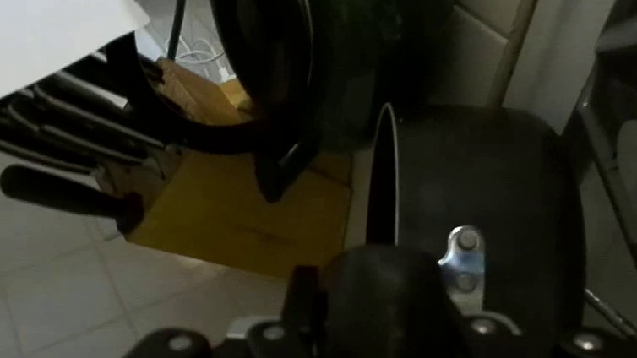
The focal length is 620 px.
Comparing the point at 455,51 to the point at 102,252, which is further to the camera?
the point at 102,252

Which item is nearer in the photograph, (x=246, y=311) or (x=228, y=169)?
(x=228, y=169)

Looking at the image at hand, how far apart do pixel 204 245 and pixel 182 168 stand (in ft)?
0.32

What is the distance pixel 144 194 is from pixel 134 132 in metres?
0.07

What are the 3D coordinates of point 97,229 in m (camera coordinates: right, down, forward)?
(-0.293, 0.066, 0.793)

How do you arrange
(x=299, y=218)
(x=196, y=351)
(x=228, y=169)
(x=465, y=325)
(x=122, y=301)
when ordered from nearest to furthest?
(x=196, y=351) < (x=465, y=325) < (x=228, y=169) < (x=299, y=218) < (x=122, y=301)

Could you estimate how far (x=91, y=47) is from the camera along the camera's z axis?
0.33 metres

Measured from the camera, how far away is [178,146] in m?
0.50

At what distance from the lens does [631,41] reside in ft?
1.06

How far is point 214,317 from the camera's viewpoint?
0.70 meters

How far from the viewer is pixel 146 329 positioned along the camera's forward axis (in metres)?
0.68

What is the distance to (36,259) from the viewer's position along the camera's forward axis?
74.9 centimetres

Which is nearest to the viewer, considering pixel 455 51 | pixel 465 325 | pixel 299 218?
pixel 465 325

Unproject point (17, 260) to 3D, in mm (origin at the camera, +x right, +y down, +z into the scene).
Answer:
(-382, 103, 744)

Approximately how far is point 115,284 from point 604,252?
0.54 m

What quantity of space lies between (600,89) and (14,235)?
70.3cm

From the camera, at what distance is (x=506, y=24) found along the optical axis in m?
0.40

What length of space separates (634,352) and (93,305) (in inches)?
26.62

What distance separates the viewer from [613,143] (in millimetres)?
350

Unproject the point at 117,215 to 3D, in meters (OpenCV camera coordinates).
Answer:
(-0.171, 0.031, 0.509)

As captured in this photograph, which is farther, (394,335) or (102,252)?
(102,252)

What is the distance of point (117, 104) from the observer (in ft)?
1.52

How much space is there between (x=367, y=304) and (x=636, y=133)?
280 millimetres
